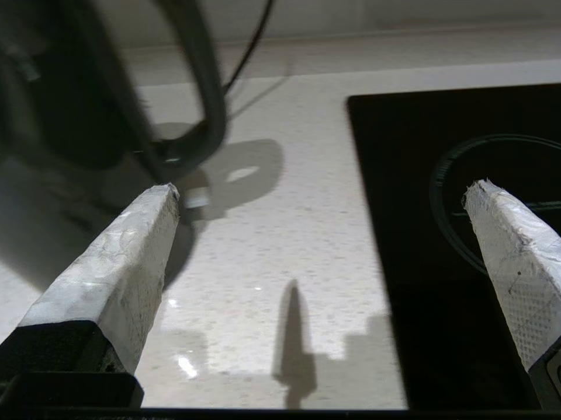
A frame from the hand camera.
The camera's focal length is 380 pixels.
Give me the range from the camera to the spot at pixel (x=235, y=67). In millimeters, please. 480 millimeters
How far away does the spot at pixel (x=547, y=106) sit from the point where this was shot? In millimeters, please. 453 millimeters
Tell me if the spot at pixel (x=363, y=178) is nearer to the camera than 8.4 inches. no
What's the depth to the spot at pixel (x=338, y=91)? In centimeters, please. 49.6 centimeters
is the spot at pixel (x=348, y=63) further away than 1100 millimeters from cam no
